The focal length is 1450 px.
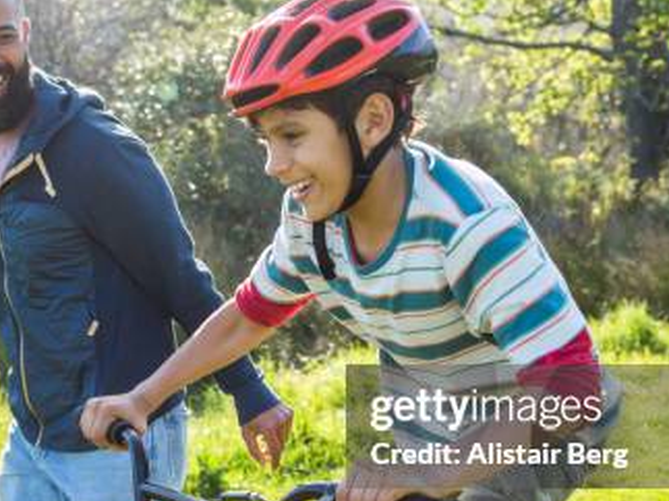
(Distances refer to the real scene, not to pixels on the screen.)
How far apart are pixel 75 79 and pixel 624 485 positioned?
30.7 ft

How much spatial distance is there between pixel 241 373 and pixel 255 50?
3.21ft

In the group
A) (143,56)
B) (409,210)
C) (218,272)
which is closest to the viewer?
(409,210)

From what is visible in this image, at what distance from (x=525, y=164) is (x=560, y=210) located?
2.66 feet

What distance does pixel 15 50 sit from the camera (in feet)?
12.1

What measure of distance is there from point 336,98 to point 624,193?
42.9 feet

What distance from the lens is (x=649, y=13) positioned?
15.5m

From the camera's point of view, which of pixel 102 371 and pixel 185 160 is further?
pixel 185 160

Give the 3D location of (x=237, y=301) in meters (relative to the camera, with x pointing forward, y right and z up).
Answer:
(3.22, -0.22, -0.11)

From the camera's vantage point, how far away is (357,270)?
294 cm

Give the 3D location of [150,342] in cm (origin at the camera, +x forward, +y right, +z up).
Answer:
(357, -46, -23)

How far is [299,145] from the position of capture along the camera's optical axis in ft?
9.38

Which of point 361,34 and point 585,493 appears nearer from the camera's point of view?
point 361,34

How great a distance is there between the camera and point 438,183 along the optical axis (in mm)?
2850

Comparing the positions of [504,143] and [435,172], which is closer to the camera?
[435,172]

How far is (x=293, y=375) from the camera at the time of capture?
861 centimetres

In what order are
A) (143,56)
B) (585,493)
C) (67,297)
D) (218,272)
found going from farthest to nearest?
1. (143,56)
2. (218,272)
3. (585,493)
4. (67,297)

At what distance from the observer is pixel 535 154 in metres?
15.8

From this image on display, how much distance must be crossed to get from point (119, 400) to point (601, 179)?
13.0 m

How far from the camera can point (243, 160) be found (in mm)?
12420

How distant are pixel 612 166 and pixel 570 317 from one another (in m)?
15.0

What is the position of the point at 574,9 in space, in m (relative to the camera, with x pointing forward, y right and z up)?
(16.26, 2.64, 2.66)

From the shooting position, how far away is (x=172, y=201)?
3.62 meters
